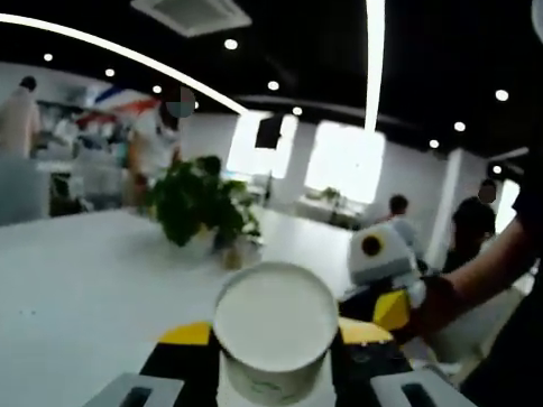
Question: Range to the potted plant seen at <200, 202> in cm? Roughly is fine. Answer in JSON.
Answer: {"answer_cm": 67}

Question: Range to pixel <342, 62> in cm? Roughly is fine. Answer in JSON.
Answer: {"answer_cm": 297}

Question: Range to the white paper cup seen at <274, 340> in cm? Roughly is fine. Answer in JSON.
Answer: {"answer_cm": 8}

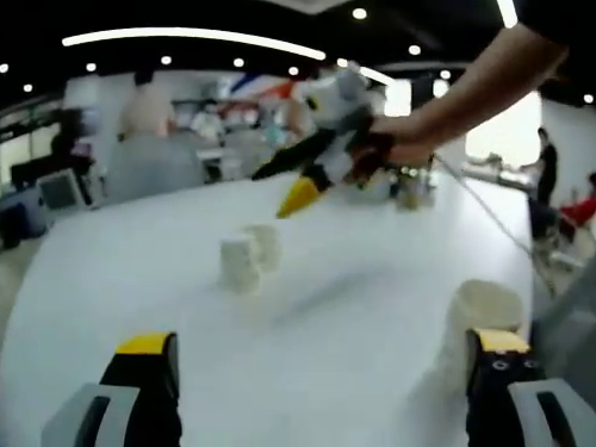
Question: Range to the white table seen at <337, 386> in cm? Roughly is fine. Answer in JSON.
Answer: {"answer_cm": 21}

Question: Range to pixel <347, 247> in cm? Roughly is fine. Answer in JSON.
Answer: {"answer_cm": 52}

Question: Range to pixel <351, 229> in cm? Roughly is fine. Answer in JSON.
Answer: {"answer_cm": 62}

